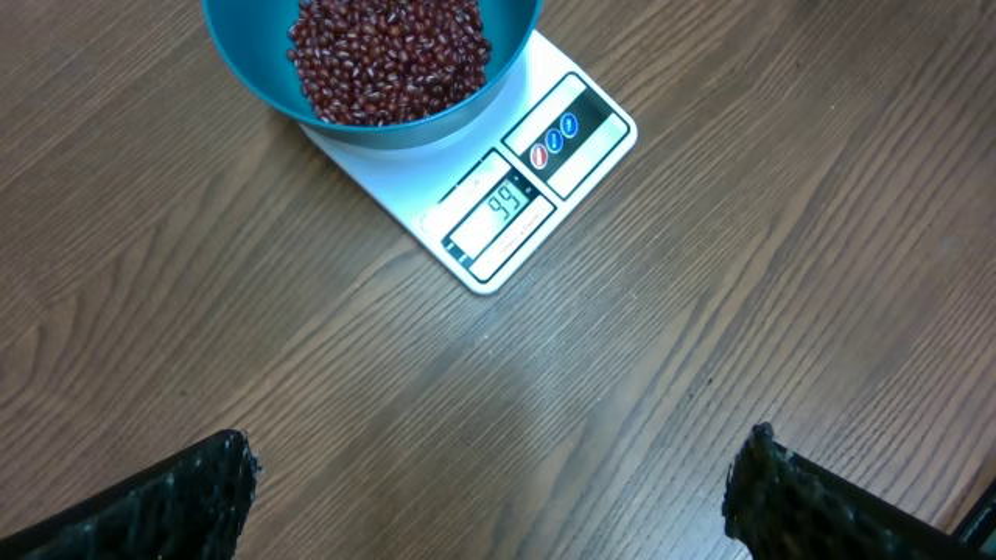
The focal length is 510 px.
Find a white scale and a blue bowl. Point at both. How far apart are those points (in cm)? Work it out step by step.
White scale: at (483, 189), depth ≈ 31.3 cm
Blue bowl: at (251, 24), depth ≈ 26.8 cm
Difference across the image ≈ 14.7 cm
Depth difference = 31.3 − 26.8 = 4.5 cm
Straight-line distance = √(difference across the image² + depth difference²) = √(14.7² + 4.5²) = 15.4 cm
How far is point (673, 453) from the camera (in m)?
0.31
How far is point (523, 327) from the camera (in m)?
0.32
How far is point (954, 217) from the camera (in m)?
0.34
